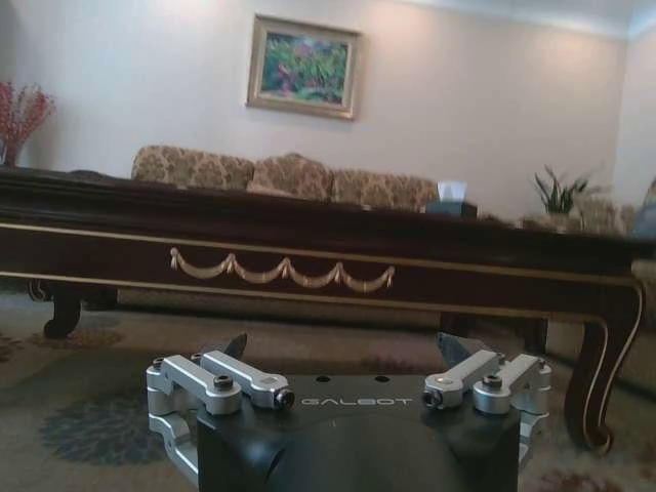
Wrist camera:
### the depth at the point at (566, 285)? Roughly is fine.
Approx. 0.9 metres.

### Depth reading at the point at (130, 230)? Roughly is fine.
Approx. 0.8 metres.

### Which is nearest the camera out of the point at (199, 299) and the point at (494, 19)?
The point at (199, 299).

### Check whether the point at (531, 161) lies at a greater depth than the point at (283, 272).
Yes.

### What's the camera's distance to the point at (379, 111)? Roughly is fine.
Approx. 3.0 metres.

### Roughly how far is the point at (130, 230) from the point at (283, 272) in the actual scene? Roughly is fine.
Approx. 0.3 metres.

